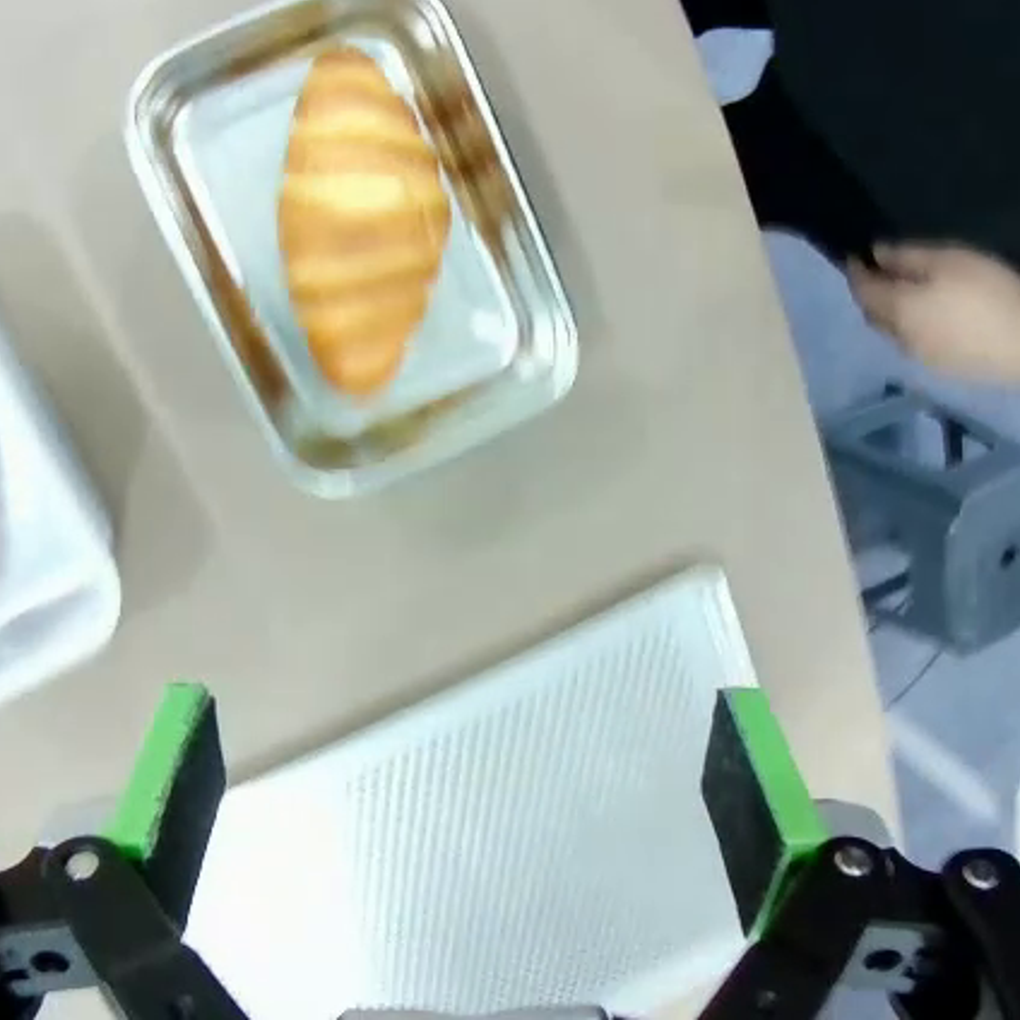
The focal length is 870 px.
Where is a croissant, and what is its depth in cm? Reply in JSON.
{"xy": [359, 215], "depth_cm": 31.3}
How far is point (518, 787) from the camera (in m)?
0.45
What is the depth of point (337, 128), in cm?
31.0
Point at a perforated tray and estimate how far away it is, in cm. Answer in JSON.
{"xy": [487, 831], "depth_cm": 45.3}
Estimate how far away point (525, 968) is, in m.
0.49
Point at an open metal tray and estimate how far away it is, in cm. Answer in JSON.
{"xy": [511, 347], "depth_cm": 38.5}
